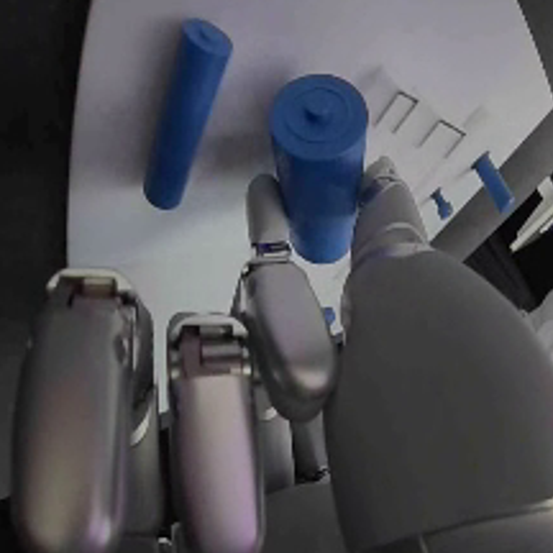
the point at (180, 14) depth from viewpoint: 3in
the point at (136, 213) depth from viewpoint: 5in
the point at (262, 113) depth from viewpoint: 5in
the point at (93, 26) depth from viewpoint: 3in
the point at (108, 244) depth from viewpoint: 5in
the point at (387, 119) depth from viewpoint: 6in
